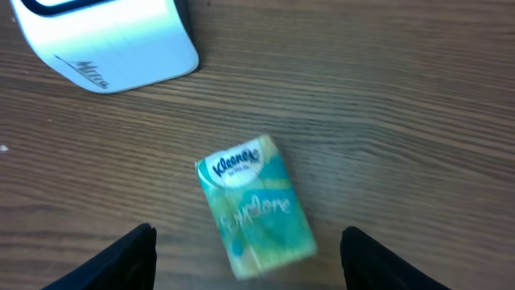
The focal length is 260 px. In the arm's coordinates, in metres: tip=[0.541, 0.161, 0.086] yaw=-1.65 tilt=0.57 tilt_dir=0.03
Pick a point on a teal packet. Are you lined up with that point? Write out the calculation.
Teal packet: pixel (258, 213)
Spot straight below the gripper: (262, 217)
Gap right in the image ~ -0.002 m
Gap up in the image ~ 0.002 m
Image right, in the arm's axes = (cos(yaw), sin(yaw)) = (cos(-1.65), sin(-1.65)) = (-0.079, -0.997)
Image up, in the arm's axes = (-sin(yaw), cos(yaw)) = (0.997, -0.079)
Move = gap right * image right + gap up * image up = -0.002 * (-0.079, -0.997) + 0.002 * (0.997, -0.079) = (0.002, 0.002) m
New position = tip + move = (0.541, 0.161) + (0.002, 0.002) = (0.543, 0.163) m
Distance to move = sqrt(0.002**2 + 0.002**2) = 0.003 m
Lined up (within 0.02 m)? 0.003 < 0.02, so yes
